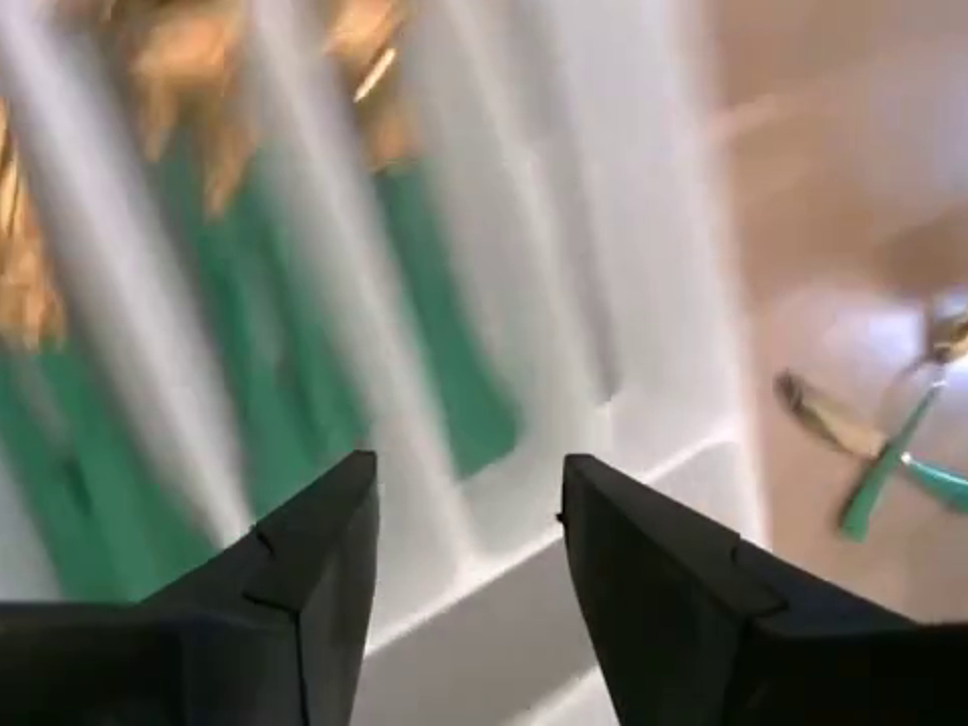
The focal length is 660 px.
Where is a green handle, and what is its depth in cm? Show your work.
Position in the image: (884, 464)
Endpoints: (849, 534), (913, 409)
Size in pixels = √((913 − 849)² + (534 − 409)²) = 140 px
Actual size ≈ 8.0 cm
Depth = focal length × actual size / size in pixels = 660 × 8.0 / 140 = 37.7 cm
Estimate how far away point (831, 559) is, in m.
0.359
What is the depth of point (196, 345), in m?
0.172
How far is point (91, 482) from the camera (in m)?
0.164
